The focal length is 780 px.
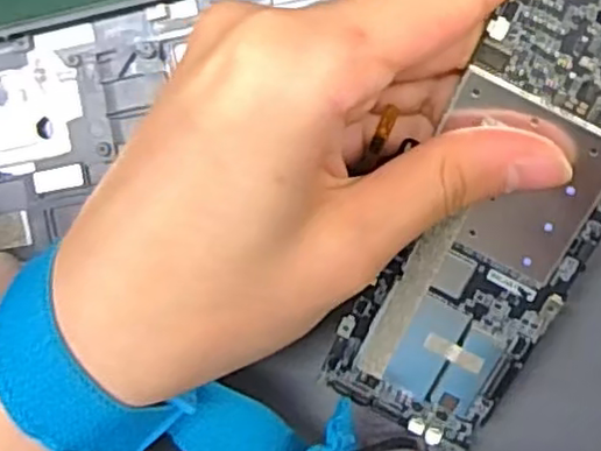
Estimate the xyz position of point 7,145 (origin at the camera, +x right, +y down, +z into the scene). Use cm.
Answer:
(-8.6, -2.4, 23.8)

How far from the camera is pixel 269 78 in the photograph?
0.135m

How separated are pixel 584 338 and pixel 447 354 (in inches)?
1.58

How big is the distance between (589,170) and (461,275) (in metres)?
0.040

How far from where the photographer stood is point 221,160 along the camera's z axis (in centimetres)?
14.0

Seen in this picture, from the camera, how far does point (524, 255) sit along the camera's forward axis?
17.7 cm

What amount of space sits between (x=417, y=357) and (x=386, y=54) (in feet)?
0.285

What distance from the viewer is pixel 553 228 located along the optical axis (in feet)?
0.565

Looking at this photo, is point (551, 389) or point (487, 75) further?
point (551, 389)

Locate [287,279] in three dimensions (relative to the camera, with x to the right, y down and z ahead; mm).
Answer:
(-2, 10, 148)

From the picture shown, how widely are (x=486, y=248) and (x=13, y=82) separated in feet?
0.482

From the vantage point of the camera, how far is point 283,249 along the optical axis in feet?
0.476

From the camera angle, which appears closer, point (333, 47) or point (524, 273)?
point (333, 47)

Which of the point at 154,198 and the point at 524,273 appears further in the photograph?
the point at 524,273

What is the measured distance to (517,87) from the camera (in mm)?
164

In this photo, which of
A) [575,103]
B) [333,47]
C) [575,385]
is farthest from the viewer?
[575,385]

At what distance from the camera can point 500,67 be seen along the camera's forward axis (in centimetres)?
16.3

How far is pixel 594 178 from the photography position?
0.165m

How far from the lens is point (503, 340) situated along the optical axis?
188mm

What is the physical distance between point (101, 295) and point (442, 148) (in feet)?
0.240

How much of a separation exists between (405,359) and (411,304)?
16 millimetres

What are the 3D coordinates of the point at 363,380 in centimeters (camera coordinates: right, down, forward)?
(1.7, 4.1, 20.6)

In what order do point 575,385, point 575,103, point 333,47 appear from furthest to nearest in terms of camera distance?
point 575,385 → point 575,103 → point 333,47
